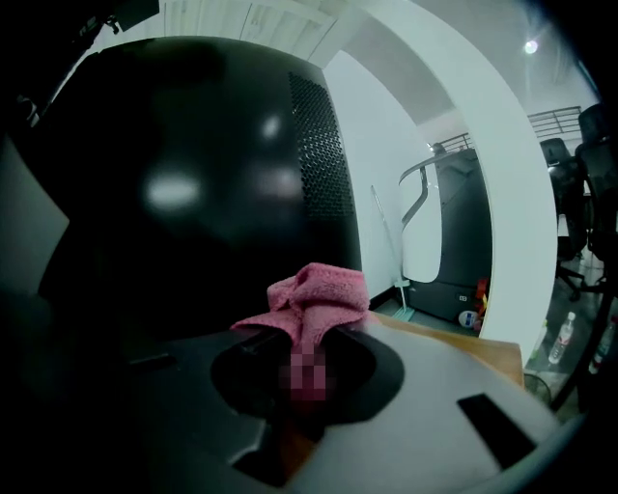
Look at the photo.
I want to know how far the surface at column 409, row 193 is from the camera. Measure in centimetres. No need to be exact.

92 centimeters

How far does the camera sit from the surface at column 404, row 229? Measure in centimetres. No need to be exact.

101 centimeters

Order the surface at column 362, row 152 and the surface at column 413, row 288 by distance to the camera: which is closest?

the surface at column 413, row 288

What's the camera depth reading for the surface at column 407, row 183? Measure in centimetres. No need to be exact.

93 centimeters

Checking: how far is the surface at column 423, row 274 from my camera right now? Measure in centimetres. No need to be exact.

84 centimeters

